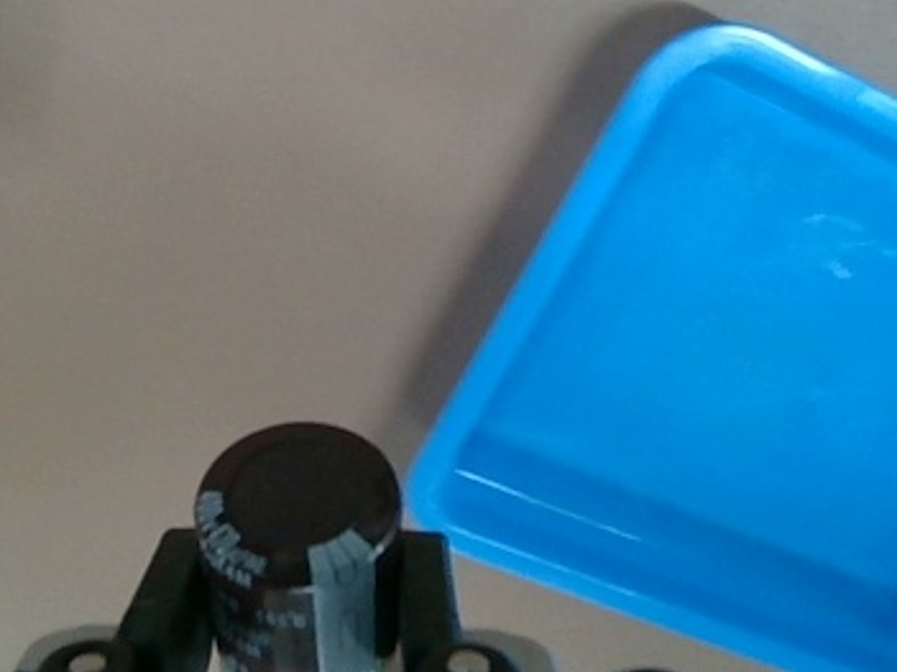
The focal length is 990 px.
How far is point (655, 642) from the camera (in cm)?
52.4
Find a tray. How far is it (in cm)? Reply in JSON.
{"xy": [816, 369], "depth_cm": 45.6}
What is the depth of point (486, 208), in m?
0.42
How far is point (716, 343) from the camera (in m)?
0.45
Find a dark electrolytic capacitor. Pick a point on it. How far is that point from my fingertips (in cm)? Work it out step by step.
Where the fingertips would meet: pixel (301, 623), depth: about 16.4 cm
Dark electrolytic capacitor: pixel (297, 624), depth: about 13.4 cm
Forward = object depth - fingertip depth = 13.4 - 16.4 = -3.0 cm
Right of the fingertips: about 0.1 cm
Down from the fingertips: about -1.1 cm
Distance = sqrt(forward^2 + right^2 + down^2) = sqrt((-3.0)^2 + 0.1^2 + (-1.1)^2) = 3.2 cm
